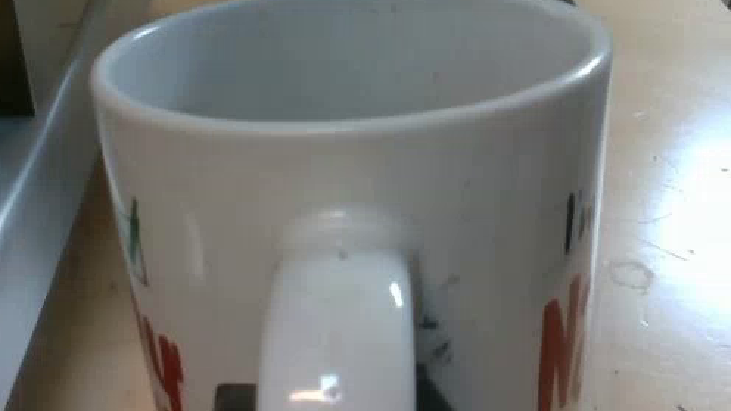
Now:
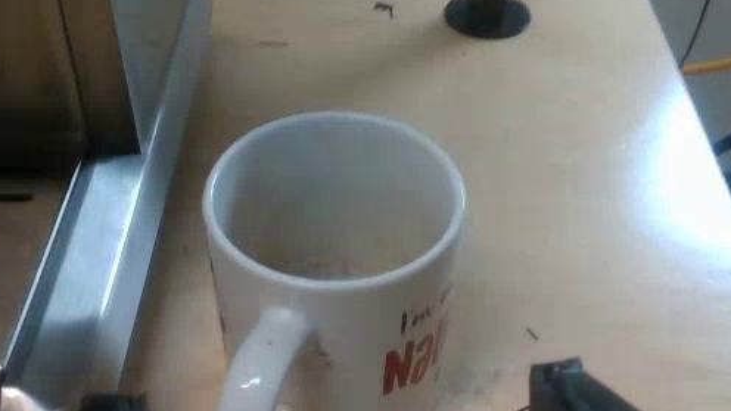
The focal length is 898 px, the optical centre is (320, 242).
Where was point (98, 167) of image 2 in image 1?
out of view
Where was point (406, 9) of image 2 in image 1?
out of view
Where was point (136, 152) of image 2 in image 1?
[26, 114]
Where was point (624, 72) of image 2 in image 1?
[713, 69]
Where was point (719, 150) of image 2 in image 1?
hidden
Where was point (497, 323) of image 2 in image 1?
[627, 398]
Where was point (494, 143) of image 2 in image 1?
hidden
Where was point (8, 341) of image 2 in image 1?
out of view
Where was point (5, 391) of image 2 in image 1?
out of view
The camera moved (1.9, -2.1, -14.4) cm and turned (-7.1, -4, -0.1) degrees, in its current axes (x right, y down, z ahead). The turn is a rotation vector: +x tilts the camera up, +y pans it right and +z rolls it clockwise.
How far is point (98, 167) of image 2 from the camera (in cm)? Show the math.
In image 1: out of view, so can't triangulate
Depth by eye ~ 34.5 cm
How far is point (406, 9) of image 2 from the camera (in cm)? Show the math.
In image 1: out of view, so can't triangulate
Depth by eye ~ 52.3 cm
